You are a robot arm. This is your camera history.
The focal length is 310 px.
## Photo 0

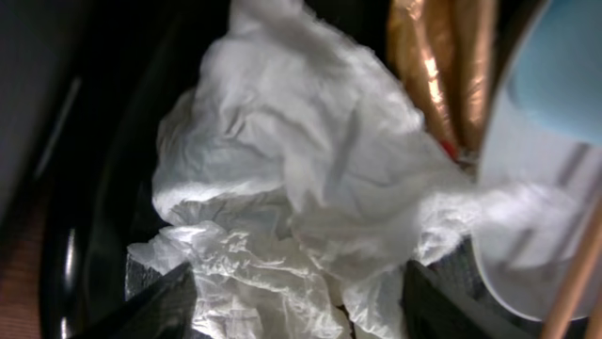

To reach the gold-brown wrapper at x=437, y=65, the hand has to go right.
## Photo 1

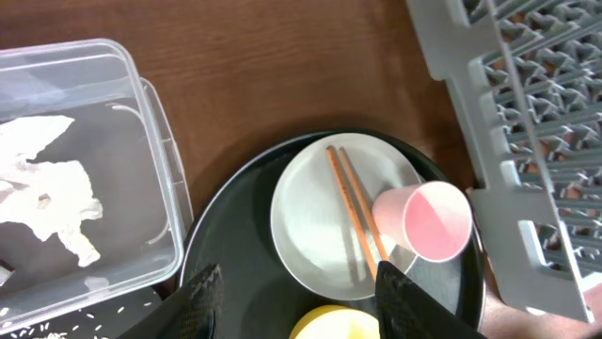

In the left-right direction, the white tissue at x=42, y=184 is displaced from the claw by 228 mm left.
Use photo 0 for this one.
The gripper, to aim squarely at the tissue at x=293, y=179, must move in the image up.
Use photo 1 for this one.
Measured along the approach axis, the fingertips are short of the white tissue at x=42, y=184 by 162 mm.
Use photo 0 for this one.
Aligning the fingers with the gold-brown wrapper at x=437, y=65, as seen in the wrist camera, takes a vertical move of 59 mm up.
